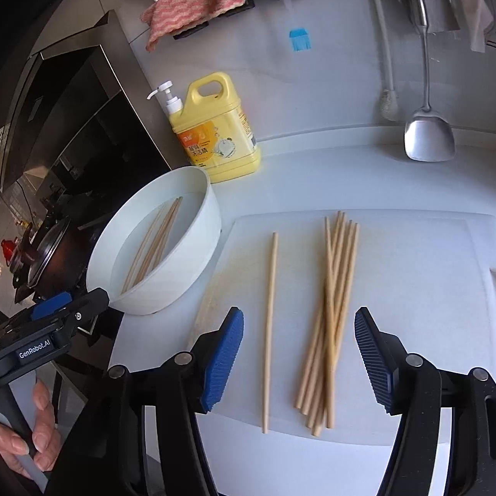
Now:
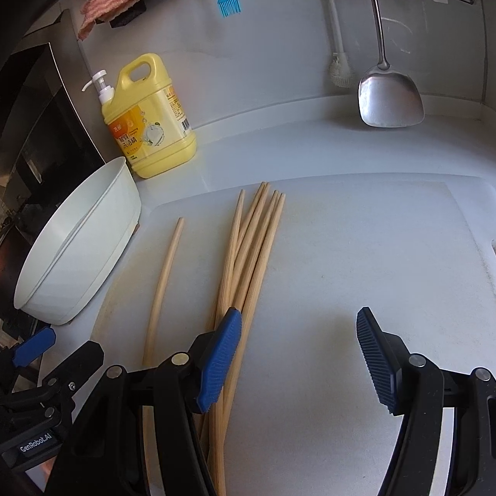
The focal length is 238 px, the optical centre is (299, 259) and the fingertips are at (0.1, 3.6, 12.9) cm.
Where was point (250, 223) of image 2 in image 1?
[337, 246]
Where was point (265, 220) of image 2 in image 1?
[348, 244]
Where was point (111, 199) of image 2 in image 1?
[206, 208]
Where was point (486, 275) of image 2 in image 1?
[483, 292]
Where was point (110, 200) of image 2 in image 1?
[206, 210]
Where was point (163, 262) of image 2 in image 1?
[266, 268]
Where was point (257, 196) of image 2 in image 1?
[337, 223]
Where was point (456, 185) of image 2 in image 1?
[473, 223]
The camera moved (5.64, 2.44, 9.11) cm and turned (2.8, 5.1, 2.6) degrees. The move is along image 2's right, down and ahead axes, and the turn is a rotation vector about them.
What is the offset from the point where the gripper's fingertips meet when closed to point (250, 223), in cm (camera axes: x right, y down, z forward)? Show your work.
Same point in image 1: (337, 246)
Lens distortion: small
With the camera's turn undone = (337, 246) rotated by (-2.8, -5.1, -2.6) degrees = (315, 257)
Parallax in x = 315 - 250 = 65 px
Pixels from centre = 315 - 299 = 16 px
Depth = (focal length * move right - pixels from centre * move ahead) / parallax = (238 * 5.64 - 16 * 9.11) / 65 = (1342.32 - 145.76) / 65 = 1196.56 / 65 = 18.4 cm
Right of the camera = (x - centre x) * depth / focal length = (250 - 299) * 18.4 / 238 = -3.8 cm
Down from the camera = (y - centre y) * depth / focal length = (223 - 259) * 18.4 / 238 = -2.8 cm
Offset = (right, down, depth) - fingertips = (-3.8, -2.8, 18.4) - (0.1, 3.6, 12.9) = (-3.9, -6.4, 5.5) cm
Between the fingers? no
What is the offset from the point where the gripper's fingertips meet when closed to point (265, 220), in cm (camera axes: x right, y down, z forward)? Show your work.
Same point in image 1: (348, 244)
Lens distortion: small
With the camera's turn undone = (348, 244) rotated by (-2.8, -5.1, -2.6) degrees = (326, 254)
Parallax in x = 326 - 265 = 61 px
Pixels from centre = 326 - 299 = 27 px
Depth = (focal length * move right - pixels from centre * move ahead) / parallax = (238 * 5.64 - 27 * 9.11) / 61 = (1342.32 - 245.97) / 61 = 1096.35 / 61 = 18.0 cm
Right of the camera = (x - centre x) * depth / focal length = (265 - 299) * 18.0 / 238 = -2.6 cm
Down from the camera = (y - centre y) * depth / focal length = (220 - 259) * 18.0 / 238 = -2.9 cm
Offset = (right, down, depth) - fingertips = (-2.6, -2.9, 18.0) - (0.1, 3.6, 12.9) = (-2.7, -6.5, 5.1) cm
Between the fingers? no
